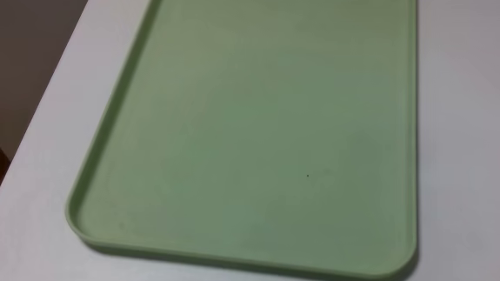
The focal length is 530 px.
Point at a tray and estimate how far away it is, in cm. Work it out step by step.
Pixel: (254, 143)
Endpoints: (97, 131), (415, 131)
Apparent span = 415 - 97 = 318 px
Physical span ≈ 27.5 cm
Depth = focal length * physical span / apparent span = 530 * 27.5 / 318 = 45.8 cm
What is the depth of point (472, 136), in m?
0.462
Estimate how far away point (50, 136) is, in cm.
46.8
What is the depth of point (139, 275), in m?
0.391
